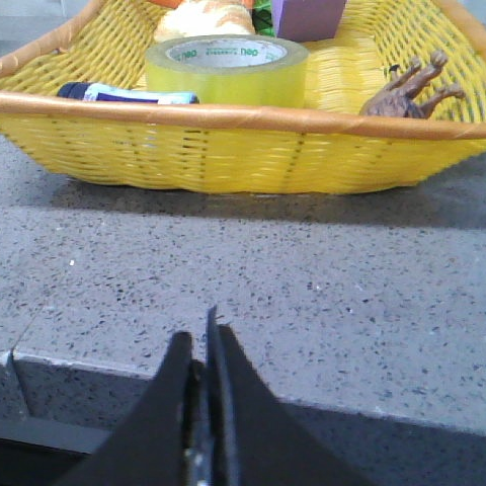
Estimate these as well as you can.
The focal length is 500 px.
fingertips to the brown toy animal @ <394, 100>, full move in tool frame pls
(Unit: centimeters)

10.6 cm right, then 4.1 cm up, then 18.7 cm forward

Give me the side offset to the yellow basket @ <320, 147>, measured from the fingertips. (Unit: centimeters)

5.7 cm right

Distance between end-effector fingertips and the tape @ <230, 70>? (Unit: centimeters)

22.7 cm

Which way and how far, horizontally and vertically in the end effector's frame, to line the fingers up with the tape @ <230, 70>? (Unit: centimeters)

1.7 cm right, then 5.6 cm up

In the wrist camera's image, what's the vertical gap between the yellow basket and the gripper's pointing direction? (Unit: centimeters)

2.4 cm up

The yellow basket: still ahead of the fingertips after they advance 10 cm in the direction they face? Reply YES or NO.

YES

